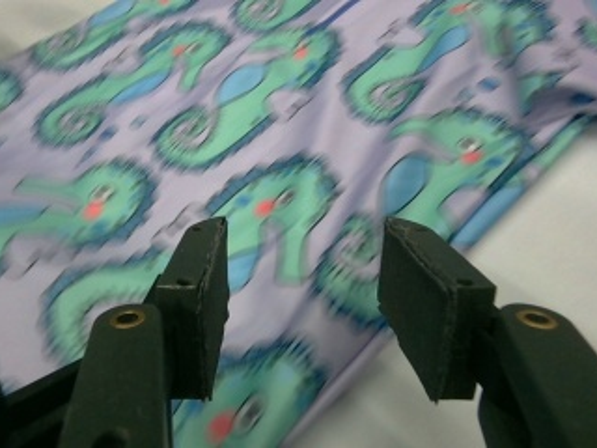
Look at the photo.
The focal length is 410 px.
Point (77, 77) lies at a distance from the cloth at (249, 112) of about 0.116 meters.
Of point (204, 264) and point (152, 148), nearest the camera position is point (204, 264).
The range from the camera to the cloth at (249, 112) is 0.198 meters.
In this photo, of point (185, 383) and point (34, 38), the more distant one is point (34, 38).
Between point (36, 51) and point (185, 383), the distance is 0.273 meters.
The range from the camera to point (592, 338) is 0.128 meters.
The scene depth at point (77, 77) is 0.230 meters.
